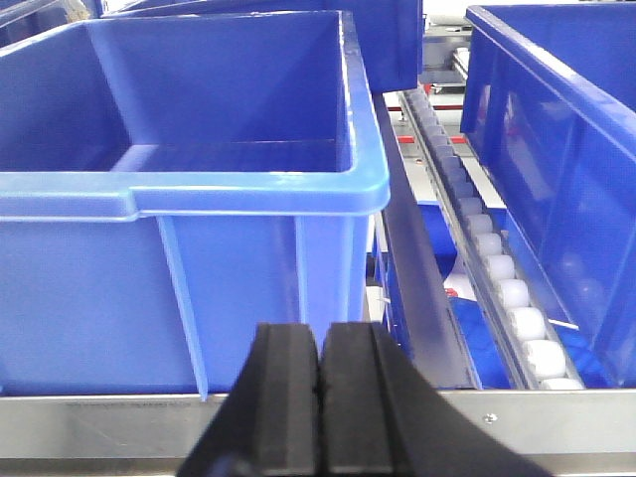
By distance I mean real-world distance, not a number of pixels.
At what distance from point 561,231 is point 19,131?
19.46 inches

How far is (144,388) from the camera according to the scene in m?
0.31

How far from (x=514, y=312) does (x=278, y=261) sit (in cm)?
23.3

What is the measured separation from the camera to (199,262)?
0.25 meters

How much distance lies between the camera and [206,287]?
263 millimetres

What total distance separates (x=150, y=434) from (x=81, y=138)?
0.40m

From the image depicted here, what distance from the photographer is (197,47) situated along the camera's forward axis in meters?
0.62

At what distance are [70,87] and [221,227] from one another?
42.0cm

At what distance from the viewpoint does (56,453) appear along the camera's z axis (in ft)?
1.06

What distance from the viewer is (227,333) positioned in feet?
0.92

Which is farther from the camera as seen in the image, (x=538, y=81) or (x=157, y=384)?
(x=538, y=81)

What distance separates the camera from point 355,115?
28.9 centimetres

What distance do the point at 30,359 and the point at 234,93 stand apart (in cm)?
44.7

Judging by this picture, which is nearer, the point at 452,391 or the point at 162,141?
the point at 452,391

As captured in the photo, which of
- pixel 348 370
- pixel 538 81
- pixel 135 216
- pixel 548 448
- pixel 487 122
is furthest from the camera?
pixel 487 122

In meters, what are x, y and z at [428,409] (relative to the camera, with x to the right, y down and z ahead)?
(0.018, 0.030, 0.078)

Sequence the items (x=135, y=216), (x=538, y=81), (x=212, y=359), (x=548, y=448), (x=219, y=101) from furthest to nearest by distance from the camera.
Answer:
(x=219, y=101) → (x=538, y=81) → (x=548, y=448) → (x=212, y=359) → (x=135, y=216)

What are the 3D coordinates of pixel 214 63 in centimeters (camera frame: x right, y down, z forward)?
(-13.3, -20.5, 63.4)

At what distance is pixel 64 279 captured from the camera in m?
0.26

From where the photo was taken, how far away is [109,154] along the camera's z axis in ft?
2.15

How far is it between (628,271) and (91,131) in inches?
23.07

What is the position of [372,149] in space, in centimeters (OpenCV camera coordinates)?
(2.8, -3.8, 25.3)

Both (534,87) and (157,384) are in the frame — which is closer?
(157,384)
